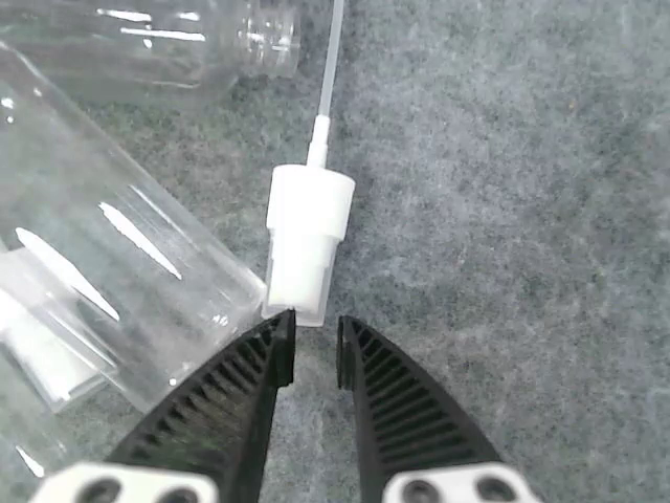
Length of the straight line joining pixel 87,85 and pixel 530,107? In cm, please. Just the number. 13.9
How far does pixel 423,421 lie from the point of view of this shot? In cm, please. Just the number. 9.2
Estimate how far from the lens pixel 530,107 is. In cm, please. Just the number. 14.7
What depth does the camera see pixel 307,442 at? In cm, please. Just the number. 13.7
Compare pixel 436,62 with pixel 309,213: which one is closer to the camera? pixel 309,213
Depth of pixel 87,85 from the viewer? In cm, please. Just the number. 15.0
